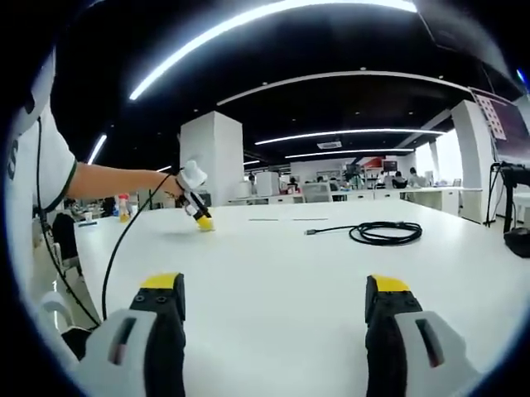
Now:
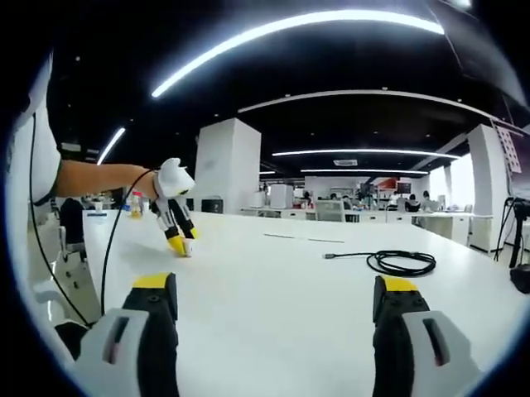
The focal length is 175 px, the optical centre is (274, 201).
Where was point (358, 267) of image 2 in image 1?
[342, 241]
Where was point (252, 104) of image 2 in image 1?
[231, 96]
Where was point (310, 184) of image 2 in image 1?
[296, 169]
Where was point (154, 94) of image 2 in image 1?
[134, 95]
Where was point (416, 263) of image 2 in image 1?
[402, 232]
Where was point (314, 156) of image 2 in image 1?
[297, 142]
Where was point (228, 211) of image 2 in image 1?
[216, 204]
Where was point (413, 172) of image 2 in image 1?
[399, 150]
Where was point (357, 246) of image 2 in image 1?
[340, 221]
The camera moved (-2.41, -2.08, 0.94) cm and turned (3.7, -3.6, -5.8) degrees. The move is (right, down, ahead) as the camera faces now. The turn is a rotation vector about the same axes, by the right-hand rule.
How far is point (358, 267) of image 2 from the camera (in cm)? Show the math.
Same point in image 1: (342, 241)
Lens distortion: too large to triangulate
Depth ≈ 31.3 cm
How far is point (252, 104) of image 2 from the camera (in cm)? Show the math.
Same point in image 1: (231, 96)
Lens distortion: too large to triangulate
Depth ≈ 308.6 cm
